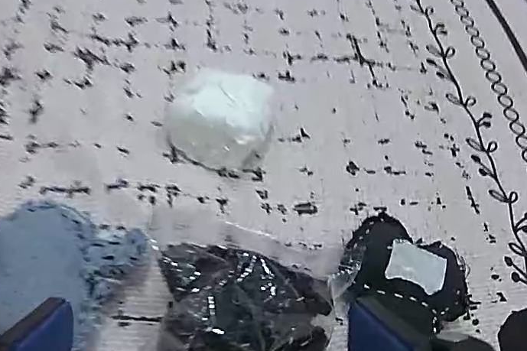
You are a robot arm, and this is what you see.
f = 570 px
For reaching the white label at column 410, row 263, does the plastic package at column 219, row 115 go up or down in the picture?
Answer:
Down.
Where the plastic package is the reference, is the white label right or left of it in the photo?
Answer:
Right.
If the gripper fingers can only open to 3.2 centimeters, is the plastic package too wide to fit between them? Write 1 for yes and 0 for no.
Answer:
1
